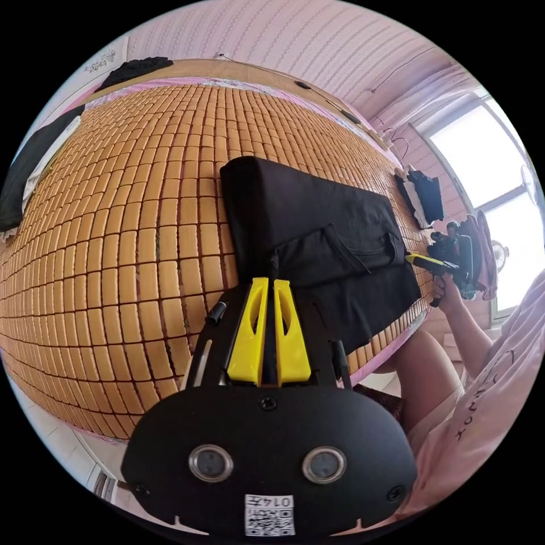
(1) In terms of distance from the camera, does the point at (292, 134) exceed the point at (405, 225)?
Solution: No
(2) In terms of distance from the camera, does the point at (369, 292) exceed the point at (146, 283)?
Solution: Yes
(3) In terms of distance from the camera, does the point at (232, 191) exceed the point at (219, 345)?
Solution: Yes
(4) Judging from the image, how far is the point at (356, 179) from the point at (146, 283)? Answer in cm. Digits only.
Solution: 56.4
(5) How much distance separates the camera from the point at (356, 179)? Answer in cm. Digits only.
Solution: 40.2
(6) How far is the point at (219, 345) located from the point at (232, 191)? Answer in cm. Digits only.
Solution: 20.1
